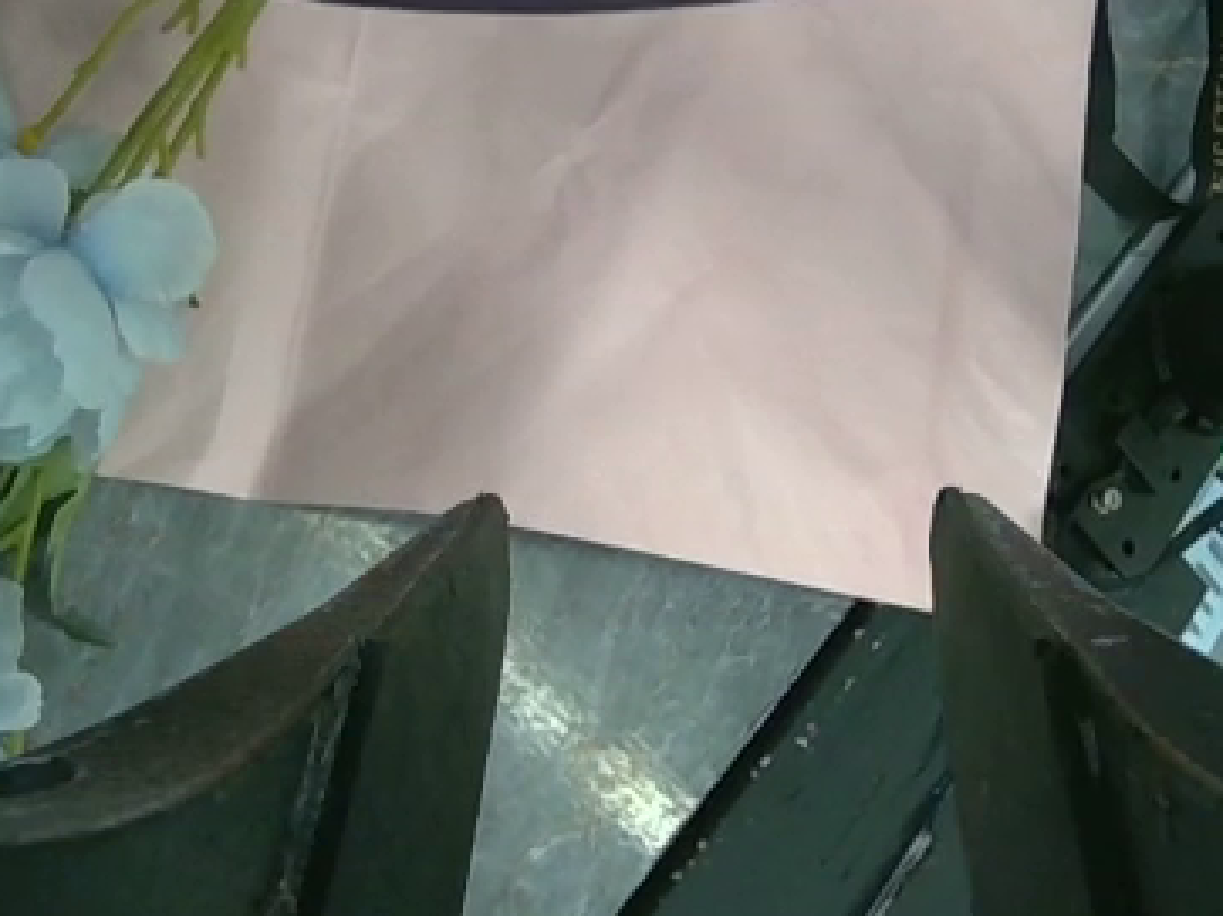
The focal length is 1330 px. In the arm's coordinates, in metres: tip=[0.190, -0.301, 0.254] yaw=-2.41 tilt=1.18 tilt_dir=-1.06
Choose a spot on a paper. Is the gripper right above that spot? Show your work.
Paper: pixel (707, 282)
Going straight down, the gripper lands at: (303, 629)
Offset right in the image ≈ 0.115 m
Offset up in the image ≈ 0.110 m
Image right, in the arm's axes = (cos(yaw), sin(yaw)) = (cos(-2.41), sin(-2.41)) = (-0.744, -0.668)
Image up, in the arm's axes = (-sin(yaw), cos(yaw)) = (0.668, -0.744)
Move = offset right × image right + offset up × image up = 0.115 × (-0.744, -0.668) + 0.110 × (0.668, -0.744) = (-0.012, -0.159) m
New position = tip + move = (0.190, -0.301) + (-0.012, -0.159) = (0.178, -0.460) m
Distance to move = √((-0.012)² + (-0.159)²) = 0.159 m
Lined up (within 0.02 m)? 0.159 ≥ 0.02, so no
